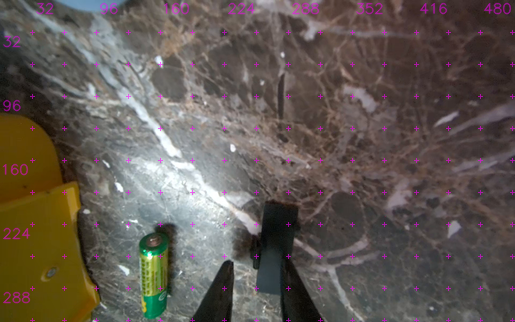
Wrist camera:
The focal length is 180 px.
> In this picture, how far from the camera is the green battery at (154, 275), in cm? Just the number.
9.7
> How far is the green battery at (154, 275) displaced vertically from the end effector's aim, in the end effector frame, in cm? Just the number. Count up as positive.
-0.5
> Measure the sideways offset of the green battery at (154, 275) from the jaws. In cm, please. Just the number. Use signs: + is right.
-5.5
